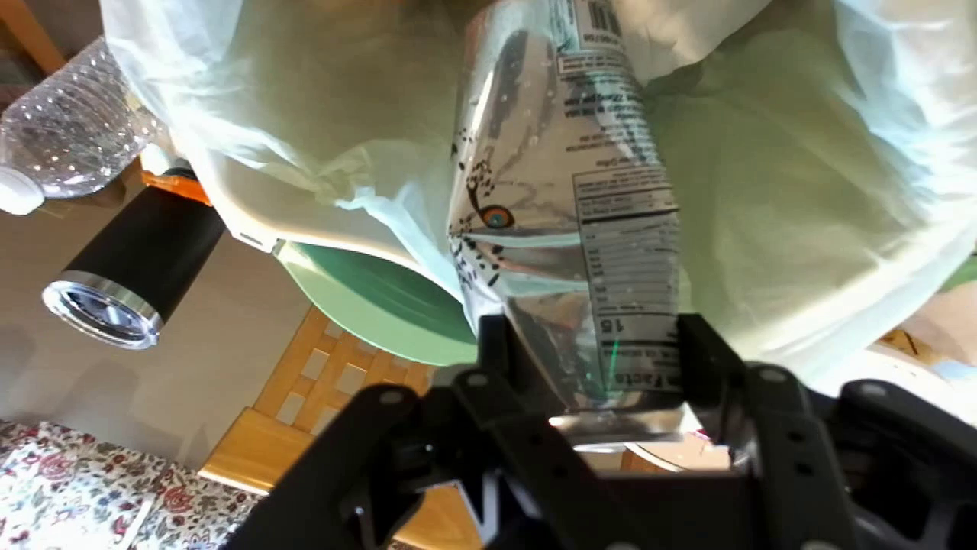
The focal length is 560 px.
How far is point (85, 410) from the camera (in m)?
1.217
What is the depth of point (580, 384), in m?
0.152
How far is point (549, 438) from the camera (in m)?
0.096
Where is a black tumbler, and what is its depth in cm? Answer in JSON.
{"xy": [140, 263], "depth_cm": 47.5}
